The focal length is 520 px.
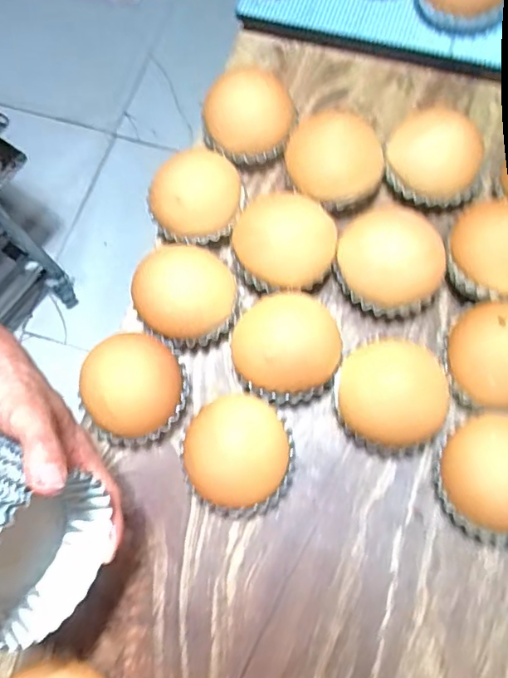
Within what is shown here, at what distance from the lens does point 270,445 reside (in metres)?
0.431

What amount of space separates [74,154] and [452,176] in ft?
3.909

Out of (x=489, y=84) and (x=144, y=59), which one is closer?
(x=489, y=84)

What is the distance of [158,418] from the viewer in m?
0.453

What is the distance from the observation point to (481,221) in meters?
0.466

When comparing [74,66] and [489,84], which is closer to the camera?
[489,84]

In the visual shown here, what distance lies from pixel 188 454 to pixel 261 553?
0.355 feet

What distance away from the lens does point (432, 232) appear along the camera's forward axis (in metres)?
0.458

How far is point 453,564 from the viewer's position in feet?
1.438

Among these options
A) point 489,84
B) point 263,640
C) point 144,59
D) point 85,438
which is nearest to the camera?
point 85,438

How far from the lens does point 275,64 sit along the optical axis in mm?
613

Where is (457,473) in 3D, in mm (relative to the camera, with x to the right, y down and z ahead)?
(165, 109, 425)

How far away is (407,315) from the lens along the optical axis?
0.489m

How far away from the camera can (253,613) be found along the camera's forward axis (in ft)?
1.436

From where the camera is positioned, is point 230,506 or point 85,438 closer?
point 85,438

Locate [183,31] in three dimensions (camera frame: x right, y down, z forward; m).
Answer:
(-0.191, -0.835, 1.425)

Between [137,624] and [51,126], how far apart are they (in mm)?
1355

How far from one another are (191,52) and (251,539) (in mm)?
1362

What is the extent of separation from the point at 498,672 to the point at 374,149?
0.453 m

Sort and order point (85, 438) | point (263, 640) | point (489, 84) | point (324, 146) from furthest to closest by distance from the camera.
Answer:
point (489, 84) → point (324, 146) → point (263, 640) → point (85, 438)

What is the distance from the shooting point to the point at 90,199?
140.3 cm

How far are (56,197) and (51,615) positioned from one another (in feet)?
4.196

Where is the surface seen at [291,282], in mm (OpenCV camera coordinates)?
(35, -52, 480)
